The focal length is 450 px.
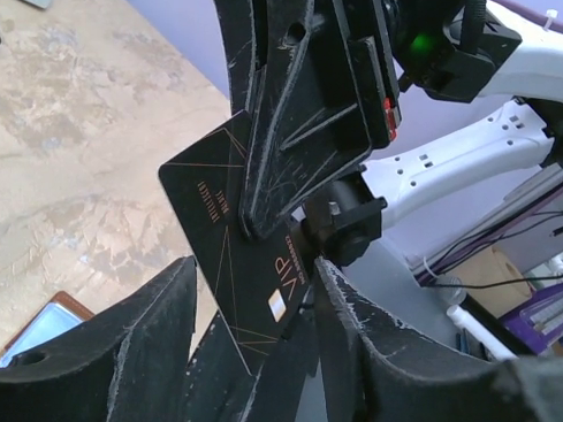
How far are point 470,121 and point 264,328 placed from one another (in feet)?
2.069

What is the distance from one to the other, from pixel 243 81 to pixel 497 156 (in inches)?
14.39

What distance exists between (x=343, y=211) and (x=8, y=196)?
11.79 inches

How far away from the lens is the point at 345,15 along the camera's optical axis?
0.643ft

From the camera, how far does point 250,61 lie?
0.182 metres

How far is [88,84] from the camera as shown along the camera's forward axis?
0.513m

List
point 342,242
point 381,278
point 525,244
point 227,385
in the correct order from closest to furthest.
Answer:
point 227,385 < point 342,242 < point 381,278 < point 525,244

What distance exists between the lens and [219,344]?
1.357ft

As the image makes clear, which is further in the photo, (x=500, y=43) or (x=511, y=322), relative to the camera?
(x=511, y=322)

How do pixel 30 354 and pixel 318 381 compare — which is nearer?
pixel 30 354

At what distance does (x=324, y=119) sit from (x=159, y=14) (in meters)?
0.638

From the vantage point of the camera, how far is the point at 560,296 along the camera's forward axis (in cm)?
83.4

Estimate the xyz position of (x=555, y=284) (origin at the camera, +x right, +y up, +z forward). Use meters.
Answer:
(0.522, -0.140, 0.857)

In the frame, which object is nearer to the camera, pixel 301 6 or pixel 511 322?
pixel 301 6

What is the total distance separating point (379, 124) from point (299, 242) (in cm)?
31.3

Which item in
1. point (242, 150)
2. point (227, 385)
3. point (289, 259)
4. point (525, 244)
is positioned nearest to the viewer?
point (242, 150)

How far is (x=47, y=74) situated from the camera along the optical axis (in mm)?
475

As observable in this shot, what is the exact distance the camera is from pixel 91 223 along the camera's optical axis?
0.399m

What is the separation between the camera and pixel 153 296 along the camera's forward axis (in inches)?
4.24

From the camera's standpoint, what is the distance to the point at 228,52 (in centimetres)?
19.0

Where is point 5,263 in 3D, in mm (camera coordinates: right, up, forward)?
(-201, -38, 323)

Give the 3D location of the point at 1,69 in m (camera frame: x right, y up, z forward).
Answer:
(-0.278, 0.141, 0.434)

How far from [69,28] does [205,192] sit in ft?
1.731
